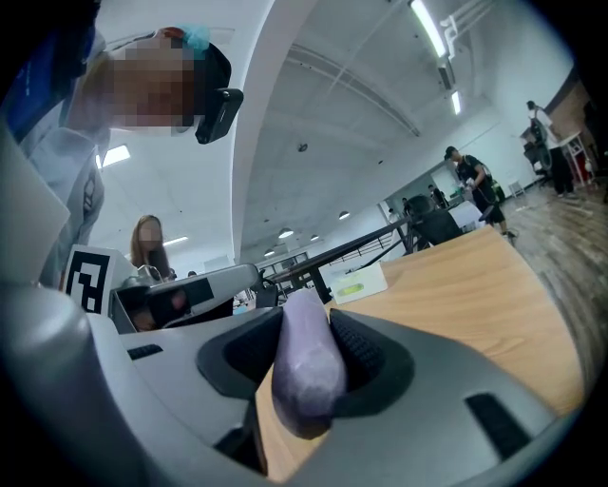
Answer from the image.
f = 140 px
How far is the spot at column 271, row 144 from me, looking through this camera (m)?
Answer: ~2.70 m
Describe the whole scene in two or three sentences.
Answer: A gripper holds a purple, elongated object above a light wooden table in a large white room with ceiling lights. A person wearing a cap leans in close on the left, and a person with long hair is behind. More people stand in the background on the right, near chairs and tables.
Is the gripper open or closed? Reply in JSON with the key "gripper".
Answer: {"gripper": "closed"}
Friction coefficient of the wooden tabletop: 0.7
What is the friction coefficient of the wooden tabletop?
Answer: The friction coefficient of the wooden tabletop is 0.7.
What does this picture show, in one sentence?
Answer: It shows a wide-angle view from a gripper holding a purple object over a wooden table, with several people around the room.
